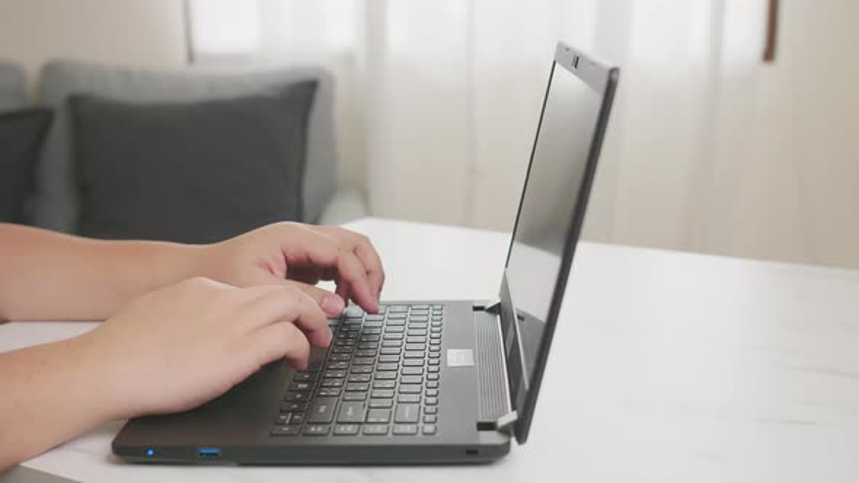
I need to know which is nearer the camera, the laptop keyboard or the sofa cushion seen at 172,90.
The laptop keyboard.
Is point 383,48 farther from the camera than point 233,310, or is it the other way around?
Point 383,48.
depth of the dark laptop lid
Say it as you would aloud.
Eight hundred fifty-six millimetres.
